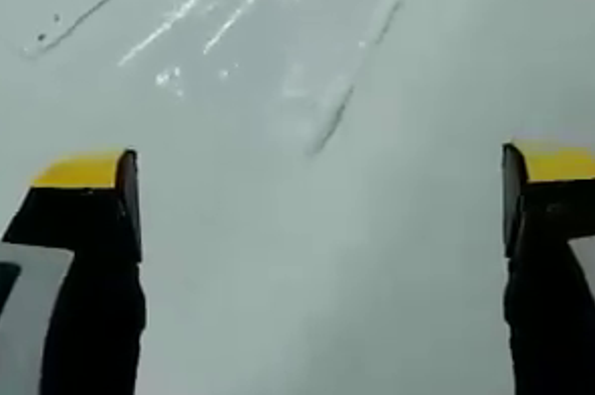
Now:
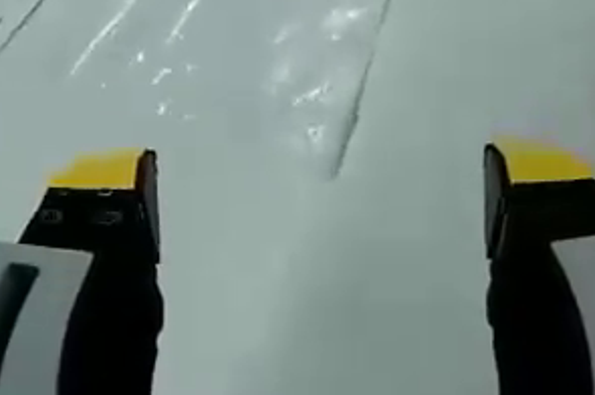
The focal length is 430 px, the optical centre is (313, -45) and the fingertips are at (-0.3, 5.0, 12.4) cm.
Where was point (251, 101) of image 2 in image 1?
[259, 107]
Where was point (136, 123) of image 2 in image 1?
[153, 122]
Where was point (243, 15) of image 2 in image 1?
[265, 39]
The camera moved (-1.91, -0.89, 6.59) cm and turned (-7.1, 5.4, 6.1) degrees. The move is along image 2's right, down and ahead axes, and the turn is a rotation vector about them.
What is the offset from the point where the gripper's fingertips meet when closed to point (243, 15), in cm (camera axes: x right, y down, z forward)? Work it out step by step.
In image 1: (265, 39)
Lens distortion: too large to triangulate
Depth by eye ≈ 28.4 cm
Right of the camera = (x − centre x) × depth / focal length = (243 − 313) × 28.4 / 430 = -4.6 cm
Down from the camera = (y − centre y) × depth / focal length = (15 − (-45)) × 28.4 / 430 = 4.0 cm
From the fingertips = (right, down, depth) − fingertips = (-4.6, 4.0, 28.4) − (-0.3, 5.0, 12.4) = (-4.3, -1.0, 16.0) cm
Between the fingers? no
